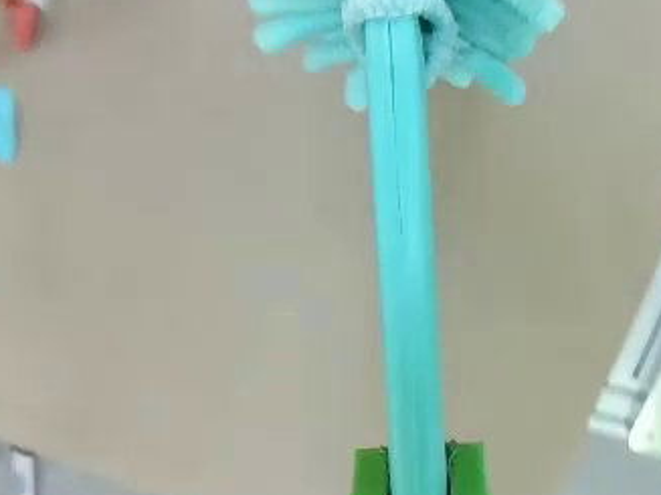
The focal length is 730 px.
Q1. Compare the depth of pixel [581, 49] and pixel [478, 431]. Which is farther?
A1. Pixel [478, 431]

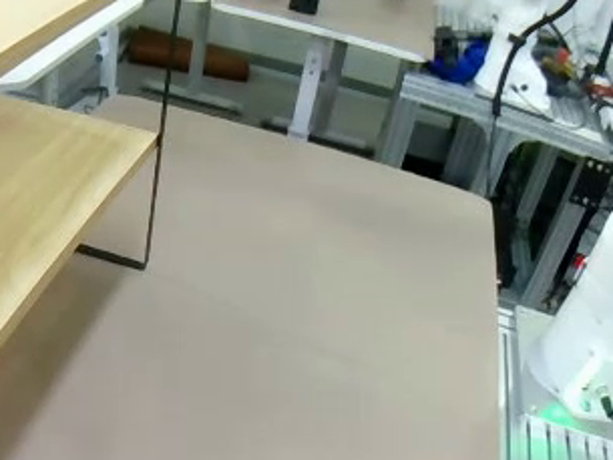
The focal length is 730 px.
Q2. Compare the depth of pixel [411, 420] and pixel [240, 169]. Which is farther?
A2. Pixel [240, 169]

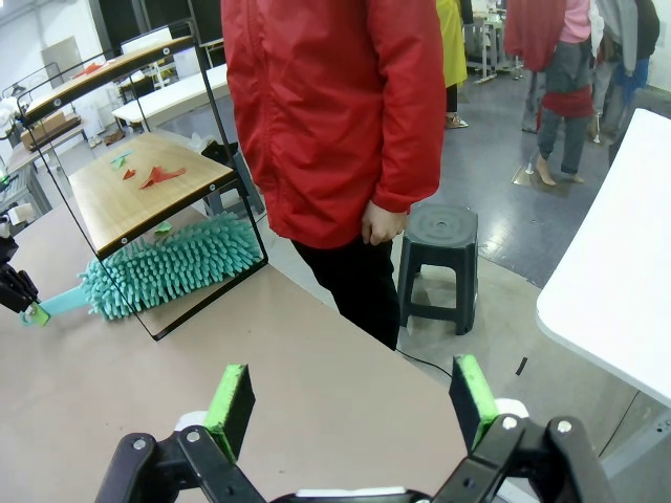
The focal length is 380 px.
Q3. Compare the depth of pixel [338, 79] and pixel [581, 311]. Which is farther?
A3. Pixel [338, 79]

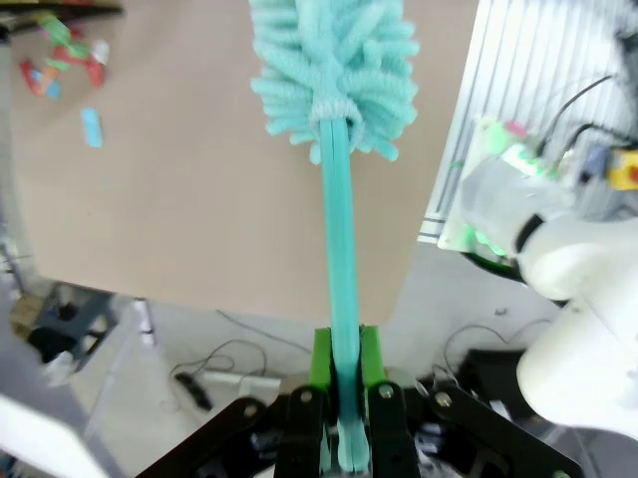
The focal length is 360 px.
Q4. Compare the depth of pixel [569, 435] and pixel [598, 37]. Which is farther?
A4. Pixel [569, 435]

